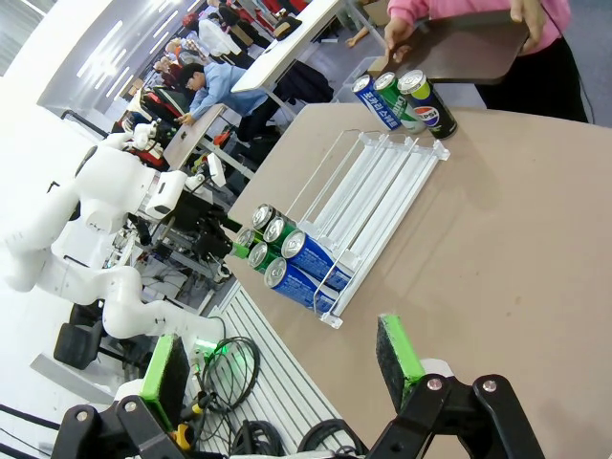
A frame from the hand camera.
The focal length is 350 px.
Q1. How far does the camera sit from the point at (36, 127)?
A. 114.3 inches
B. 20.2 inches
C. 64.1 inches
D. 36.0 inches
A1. A

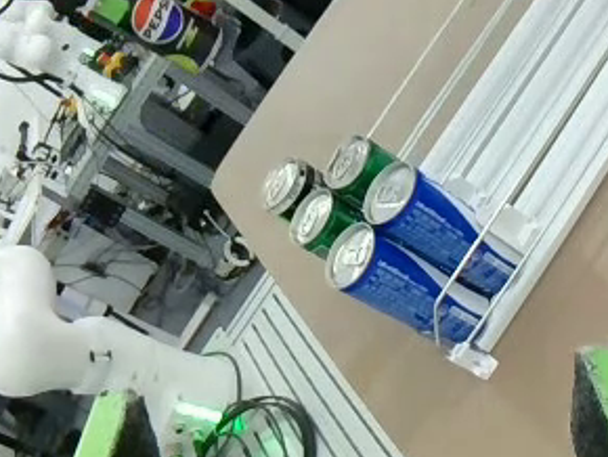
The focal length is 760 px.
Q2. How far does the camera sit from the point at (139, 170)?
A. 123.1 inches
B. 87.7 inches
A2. A

